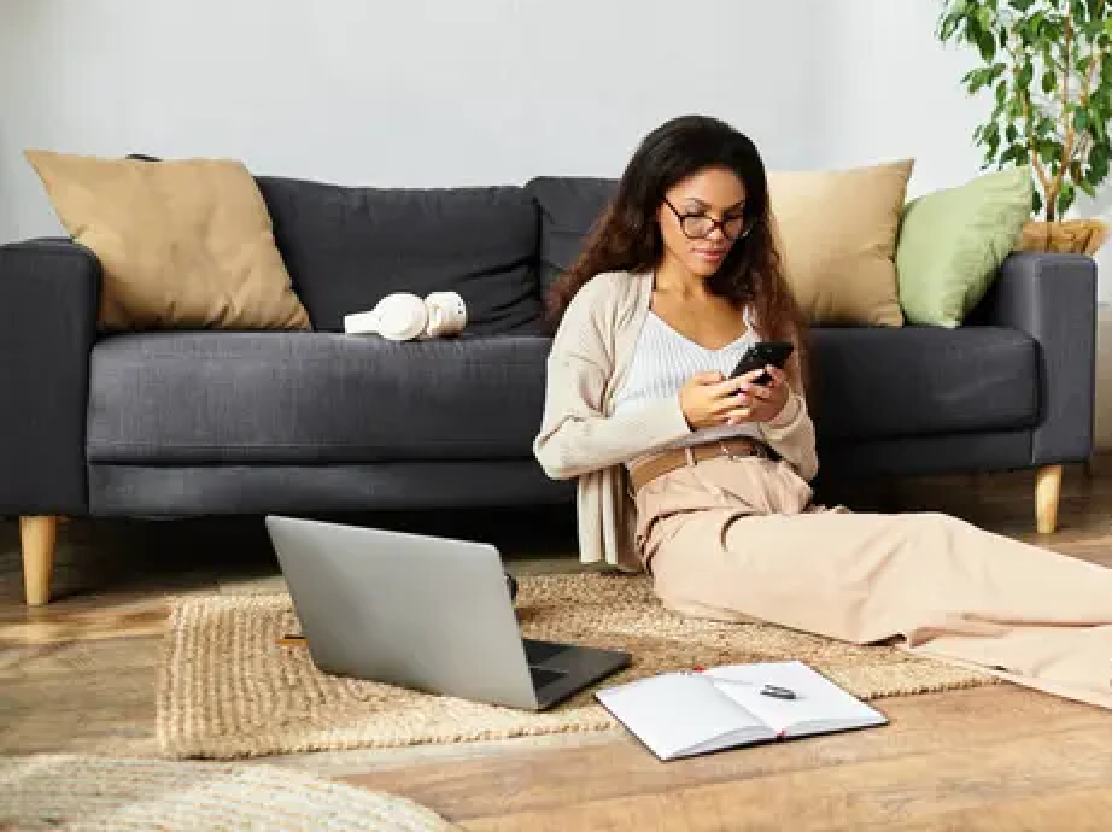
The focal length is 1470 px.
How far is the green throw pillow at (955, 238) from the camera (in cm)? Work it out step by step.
Endpoints: (959, 184), (959, 325)
Physical size ≈ 31.0 cm
Apparent size = 325 − 184 = 141 px
Depth = focal length × physical size ÷ apparent size = 1470 × 31.0 ÷ 141 = 323.2 cm
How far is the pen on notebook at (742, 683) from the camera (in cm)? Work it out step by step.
Endpoints: (700, 675), (797, 696)
Physical size ≈ 13.2 cm
Apparent size = √((797 − 700)² + (696 − 675)²) = 99 px
Depth = focal length × physical size ÷ apparent size = 1470 × 13.2 ÷ 99 = 196.0 cm
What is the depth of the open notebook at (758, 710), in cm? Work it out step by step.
Endpoints: (596, 694), (886, 723)
Physical size ≈ 38.1 cm
Apparent size = √((886 − 596)² + (723 − 694)²) = 291 px
Depth = focal length × physical size ÷ apparent size = 1470 × 38.1 ÷ 291 = 192.5 cm
